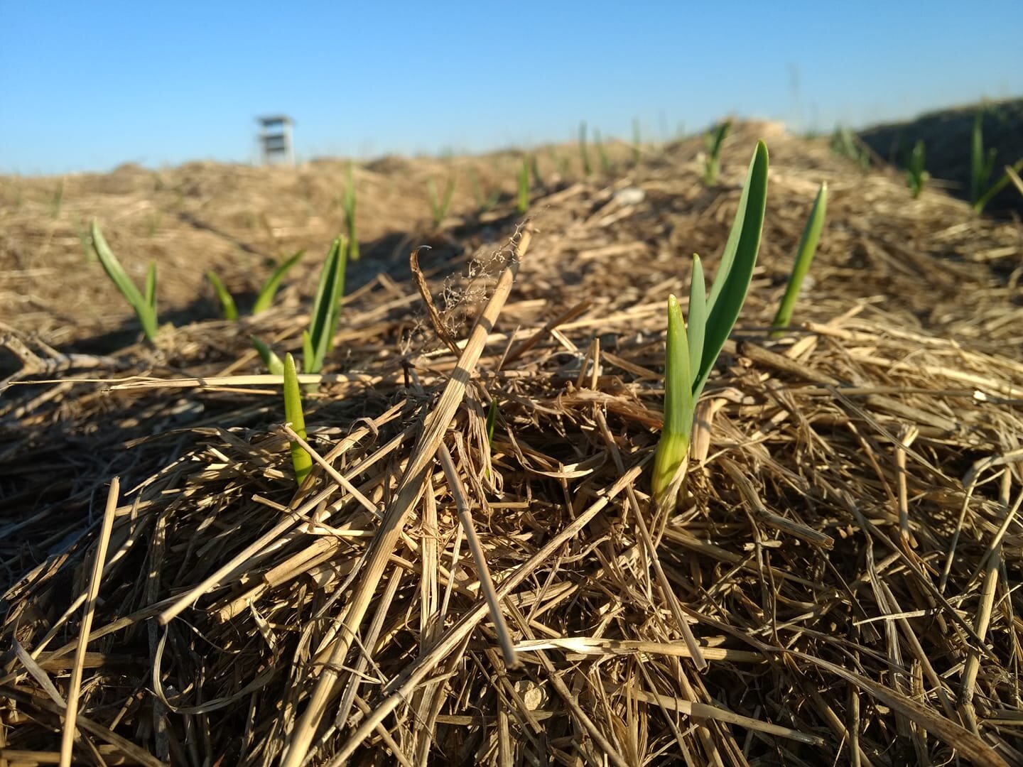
closer to camera (the dry grass blade at pixel (479, 557) vs the green leaf blade at pixel (736, 266)):
the dry grass blade
max-extent winner the green leaf blade at pixel (736, 266) vs the dry grass blade at pixel (479, 557):
the green leaf blade
the dry grass blade at pixel (479, 557) width, estimated:
0.3 centimetres
true width of the green leaf blade at pixel (736, 266):
1.1 centimetres
